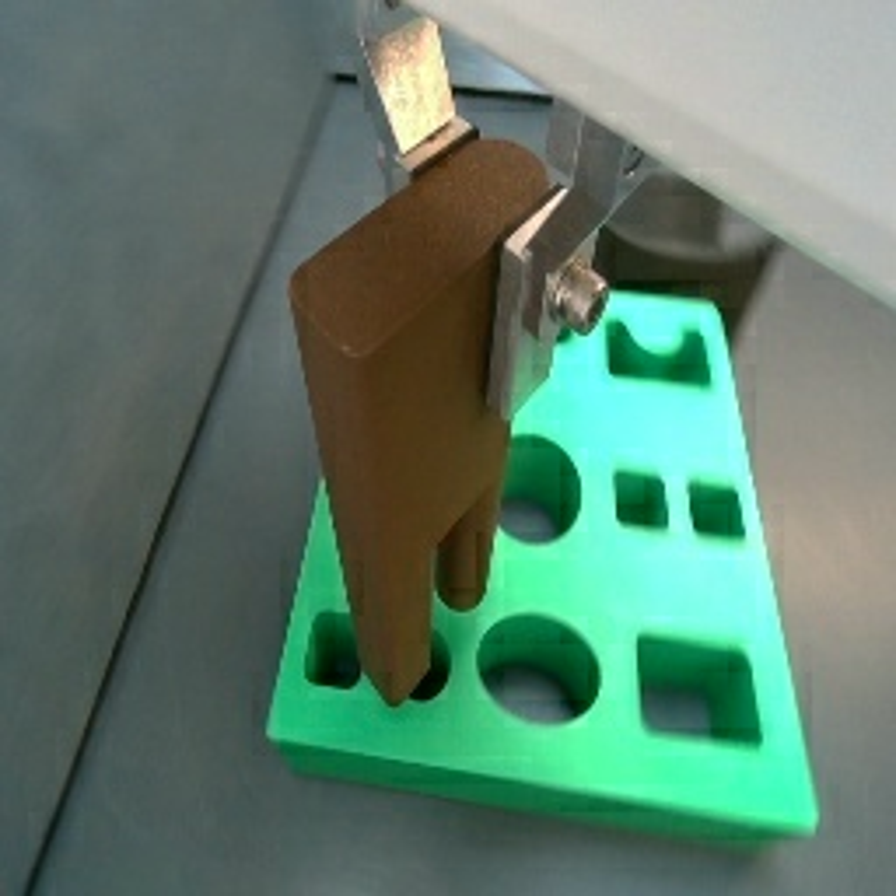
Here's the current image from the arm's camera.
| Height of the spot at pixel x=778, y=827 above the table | 47 millimeters |
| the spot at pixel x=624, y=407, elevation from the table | 49 millimeters |
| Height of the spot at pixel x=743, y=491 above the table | 49 millimeters |
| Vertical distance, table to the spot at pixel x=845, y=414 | 0 millimeters |
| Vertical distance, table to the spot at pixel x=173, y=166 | 71 millimeters |
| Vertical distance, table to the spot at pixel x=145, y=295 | 54 millimeters |
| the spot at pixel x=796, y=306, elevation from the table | 0 millimeters |
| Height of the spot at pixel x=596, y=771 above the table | 50 millimeters |
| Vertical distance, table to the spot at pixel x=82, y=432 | 52 millimeters |
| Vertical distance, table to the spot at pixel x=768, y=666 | 50 millimeters |
